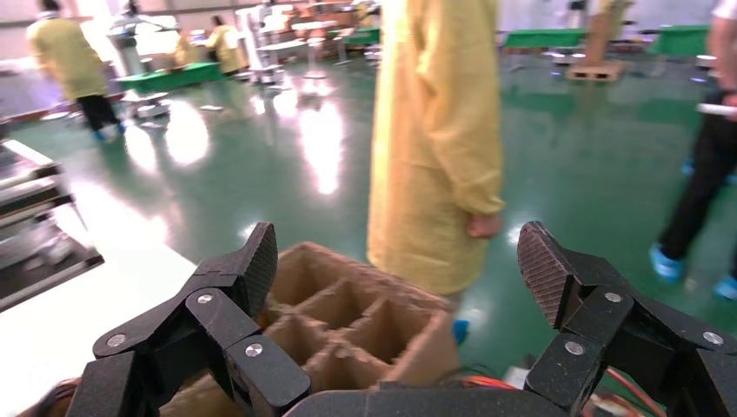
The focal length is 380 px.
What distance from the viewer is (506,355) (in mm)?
1567

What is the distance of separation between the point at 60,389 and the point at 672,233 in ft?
7.255

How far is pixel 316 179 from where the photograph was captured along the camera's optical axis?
3138 millimetres

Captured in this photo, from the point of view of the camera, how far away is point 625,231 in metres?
2.236

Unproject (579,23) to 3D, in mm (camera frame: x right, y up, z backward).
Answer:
(3089, 2821, -5582)

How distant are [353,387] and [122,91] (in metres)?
5.251

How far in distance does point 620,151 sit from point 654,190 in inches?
28.28

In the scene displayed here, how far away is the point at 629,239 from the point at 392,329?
2.220m

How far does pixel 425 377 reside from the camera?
0.401m

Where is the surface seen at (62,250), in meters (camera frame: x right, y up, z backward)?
(-1.266, -0.156, -1.536)

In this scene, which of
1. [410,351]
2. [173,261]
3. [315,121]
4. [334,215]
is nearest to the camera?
[410,351]

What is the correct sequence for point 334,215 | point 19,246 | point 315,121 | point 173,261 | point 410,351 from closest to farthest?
point 410,351
point 173,261
point 19,246
point 334,215
point 315,121

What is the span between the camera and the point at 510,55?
628.8cm

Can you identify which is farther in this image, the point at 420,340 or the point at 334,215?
the point at 334,215

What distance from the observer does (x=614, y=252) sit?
2078 mm

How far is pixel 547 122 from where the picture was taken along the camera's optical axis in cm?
394.8

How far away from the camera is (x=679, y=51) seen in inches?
212.85

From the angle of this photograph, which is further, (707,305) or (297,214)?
(297,214)

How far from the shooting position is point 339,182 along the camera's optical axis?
307.6 centimetres

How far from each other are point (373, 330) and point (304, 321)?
86 millimetres

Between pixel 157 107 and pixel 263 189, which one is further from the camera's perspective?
pixel 157 107

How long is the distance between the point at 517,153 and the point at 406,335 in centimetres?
316.7

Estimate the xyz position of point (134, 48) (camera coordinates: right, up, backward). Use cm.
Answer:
(-290.1, 201.4, -459.4)
